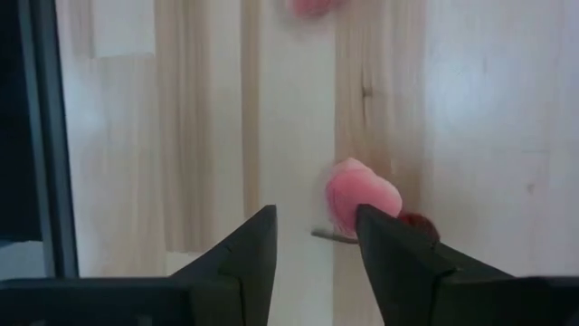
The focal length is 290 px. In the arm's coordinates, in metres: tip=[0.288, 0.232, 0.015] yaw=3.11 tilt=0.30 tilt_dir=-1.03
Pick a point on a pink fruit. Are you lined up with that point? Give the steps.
Pink fruit: at (360, 196)
Where the gripper would land: (322, 200)
Error right in the picture ≈ 0.015 m
Error up in the picture ≈ 0.004 m
Picture right, in the arm's axes = (cos(yaw), sin(yaw)) = (cos(3.11), sin(3.11)) = (-1.000, 0.032)
Picture up, in the arm's axes = (-sin(yaw), cos(yaw)) = (-0.032, -1.000)
Move = error right · picture right + error up · picture up = 0.015 · (-1.000, 0.032) + 0.004 · (-0.032, -1.000) = (-0.015, -0.004) m
Target = tip + move = (0.288, 0.232) + (-0.015, -0.004) = (0.273, 0.228) m
Distance to move = √((-0.015)² + (-0.004)²) = 0.016 m
Lined up (within 0.02 m)? 0.016 < 0.02, so yes
